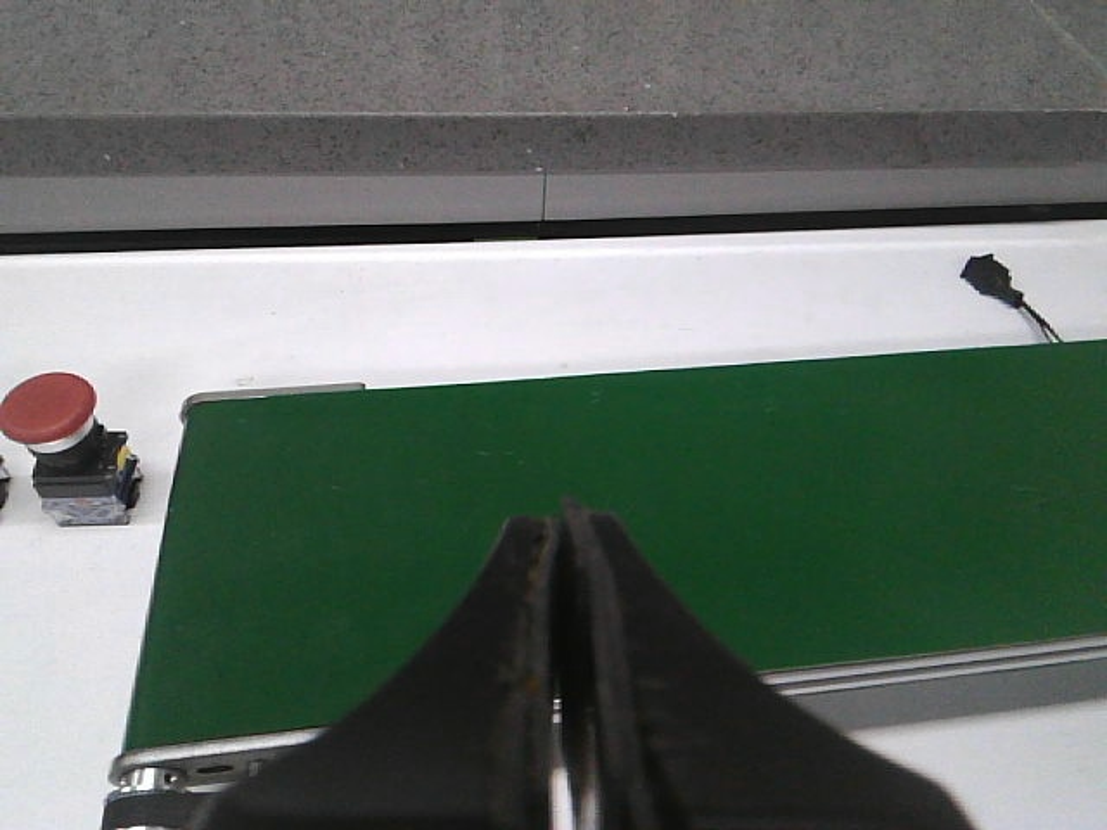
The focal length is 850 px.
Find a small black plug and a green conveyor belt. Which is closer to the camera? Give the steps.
Small black plug: at (986, 275), depth ≈ 55.7 cm
Green conveyor belt: at (858, 509), depth ≈ 35.7 cm
Depths: 35.7 < 55.7
Closer to the camera: green conveyor belt
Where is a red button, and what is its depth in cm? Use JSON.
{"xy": [52, 405], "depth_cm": 36.5}
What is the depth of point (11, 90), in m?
0.486
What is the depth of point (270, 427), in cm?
36.9
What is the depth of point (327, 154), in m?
0.508
